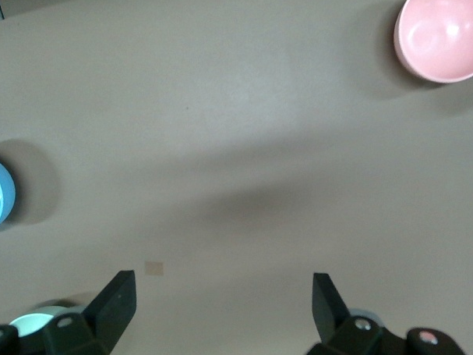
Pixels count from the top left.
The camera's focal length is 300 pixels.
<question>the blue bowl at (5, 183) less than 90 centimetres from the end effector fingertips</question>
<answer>yes</answer>
